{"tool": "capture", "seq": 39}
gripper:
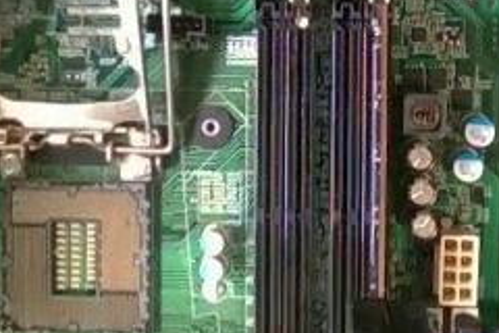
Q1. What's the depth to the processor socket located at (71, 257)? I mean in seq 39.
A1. Looks like 9.0 in.

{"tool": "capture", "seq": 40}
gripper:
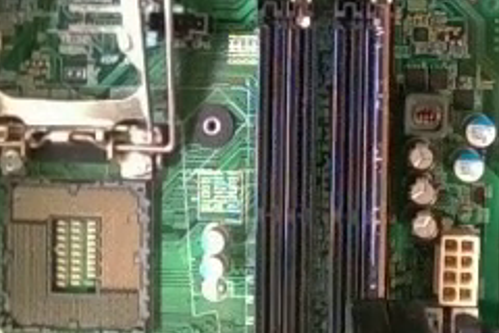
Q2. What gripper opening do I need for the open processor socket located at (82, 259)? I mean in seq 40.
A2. Around 1.6 in across.

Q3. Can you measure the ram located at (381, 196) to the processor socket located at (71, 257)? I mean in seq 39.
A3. Best guess: 3.5 in.

